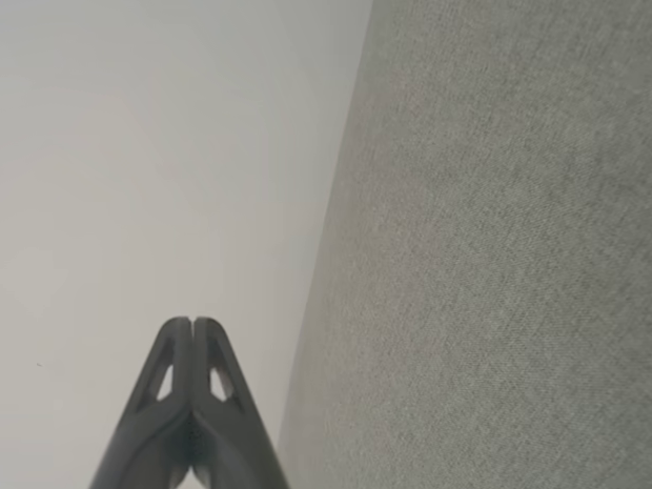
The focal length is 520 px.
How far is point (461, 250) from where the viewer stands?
0.236m

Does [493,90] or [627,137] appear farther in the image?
[493,90]

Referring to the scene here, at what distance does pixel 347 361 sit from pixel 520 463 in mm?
169

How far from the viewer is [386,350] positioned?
303 mm

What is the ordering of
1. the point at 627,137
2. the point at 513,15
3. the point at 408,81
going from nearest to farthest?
the point at 627,137
the point at 513,15
the point at 408,81

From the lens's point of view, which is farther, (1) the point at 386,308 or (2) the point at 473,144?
(1) the point at 386,308

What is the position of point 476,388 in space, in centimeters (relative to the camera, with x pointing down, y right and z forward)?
(5.7, 5.7, 22.7)

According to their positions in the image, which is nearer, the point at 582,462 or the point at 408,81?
the point at 582,462

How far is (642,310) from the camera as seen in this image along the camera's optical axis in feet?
0.520

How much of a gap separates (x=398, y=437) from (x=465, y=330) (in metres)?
0.089

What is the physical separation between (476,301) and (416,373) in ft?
0.208

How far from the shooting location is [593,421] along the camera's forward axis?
17.3 cm

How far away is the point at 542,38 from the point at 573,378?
4.30 inches

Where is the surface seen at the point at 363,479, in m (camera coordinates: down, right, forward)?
(0.144, 0.022, 0.335)

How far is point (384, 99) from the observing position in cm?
32.2

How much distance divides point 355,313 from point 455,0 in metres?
0.189

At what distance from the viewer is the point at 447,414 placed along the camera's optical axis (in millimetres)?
246

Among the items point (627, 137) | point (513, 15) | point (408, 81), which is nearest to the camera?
point (627, 137)

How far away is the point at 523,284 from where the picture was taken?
201mm

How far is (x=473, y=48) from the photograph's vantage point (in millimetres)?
231

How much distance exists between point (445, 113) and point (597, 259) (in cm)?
10.2

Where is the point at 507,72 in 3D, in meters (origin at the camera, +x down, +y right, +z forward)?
(-0.062, 0.063, 0.209)

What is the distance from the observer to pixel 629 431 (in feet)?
0.535
